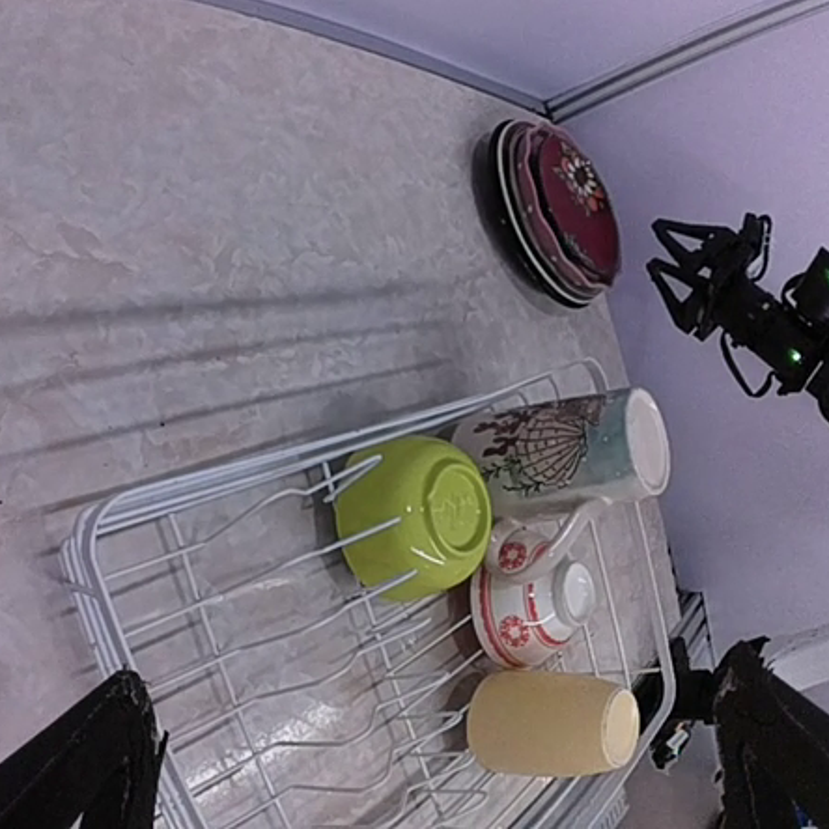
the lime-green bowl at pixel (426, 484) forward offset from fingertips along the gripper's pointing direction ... 25.9 cm
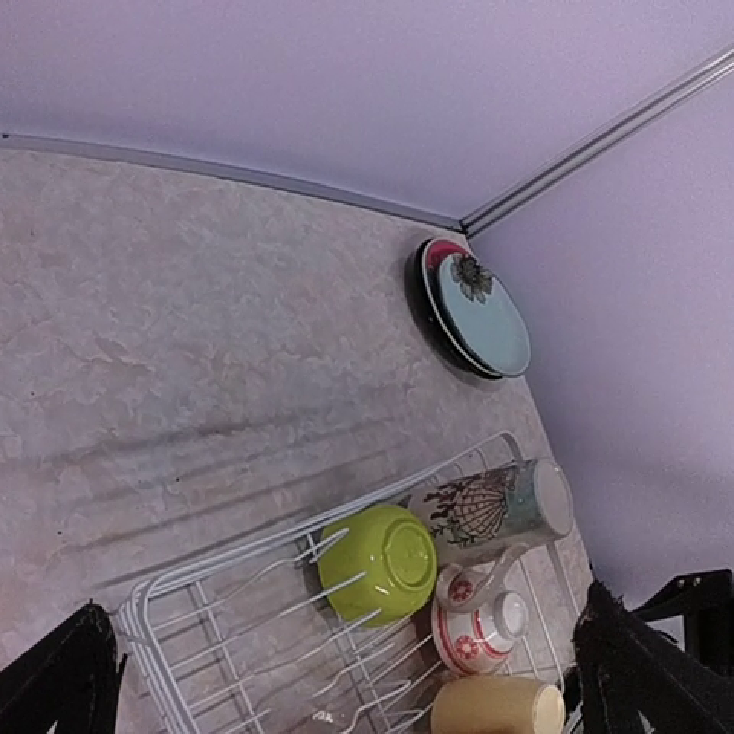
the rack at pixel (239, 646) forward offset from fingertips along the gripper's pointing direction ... 17.5 cm
